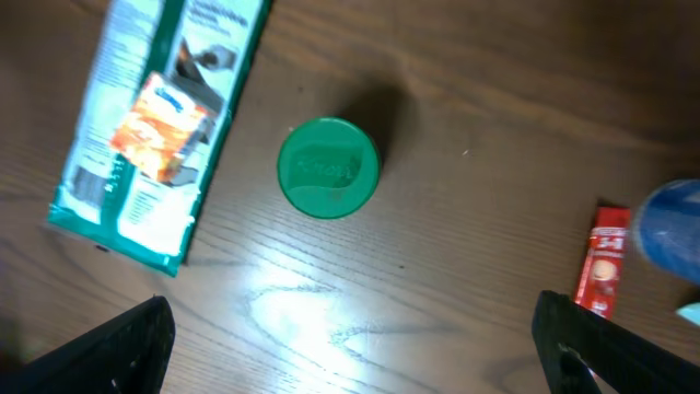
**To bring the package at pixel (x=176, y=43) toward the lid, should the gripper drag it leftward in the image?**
No.

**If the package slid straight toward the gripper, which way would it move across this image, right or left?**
Right.

